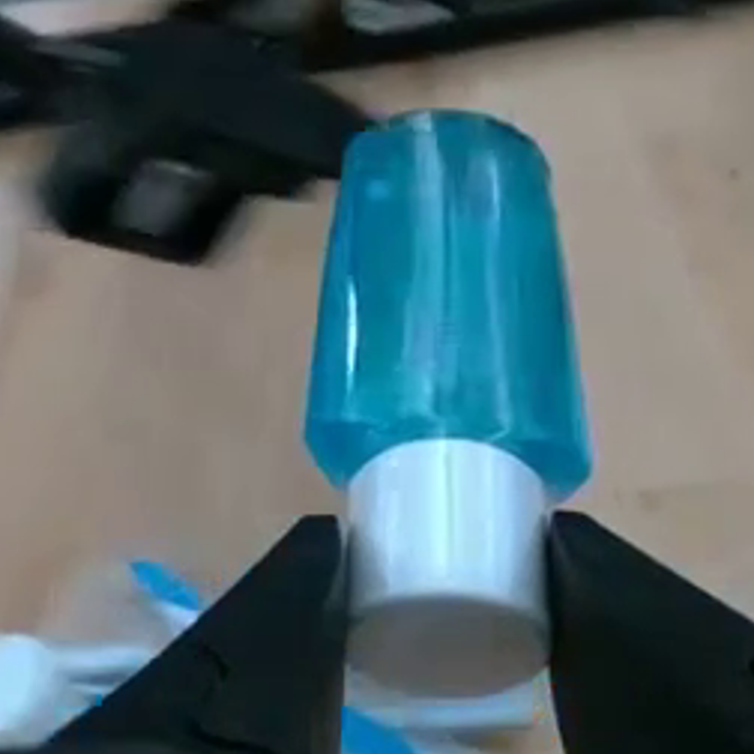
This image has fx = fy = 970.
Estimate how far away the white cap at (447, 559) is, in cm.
10.7
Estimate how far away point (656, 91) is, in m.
0.46
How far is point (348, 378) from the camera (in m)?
0.12
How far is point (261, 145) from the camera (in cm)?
19.5
